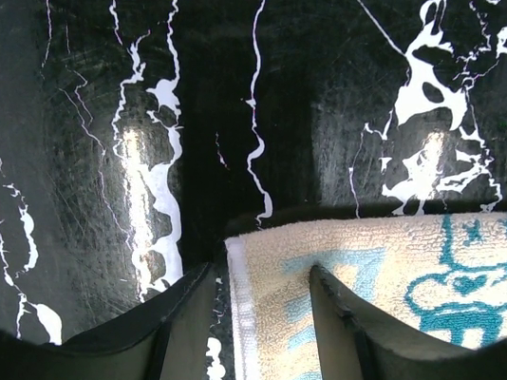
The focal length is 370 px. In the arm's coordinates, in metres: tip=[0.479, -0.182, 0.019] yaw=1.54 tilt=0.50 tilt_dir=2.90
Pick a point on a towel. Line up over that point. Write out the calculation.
Towel: at (472, 279)
Spot straight below the gripper: (261, 276)
Error right in the picture ≈ 0.089 m
Error up in the picture ≈ -0.003 m
Picture right, in the arm's axes = (cos(yaw), sin(yaw)) = (cos(1.54), sin(1.54)) = (0.031, 1.000)
Picture up, in the arm's axes = (-sin(yaw), cos(yaw)) = (-1.000, 0.031)
Move = error right · picture right + error up · picture up = 0.089 · (0.031, 1.000) + (-0.003) · (-1.000, 0.031) = (0.006, 0.089) m
Target = tip + move = (0.479, -0.182) + (0.006, 0.089) = (0.485, -0.093) m
Distance to move = √(0.006² + 0.089²) = 0.089 m
Lined up before the move (within 0.02 m)? 0.089 ≥ 0.02, so no
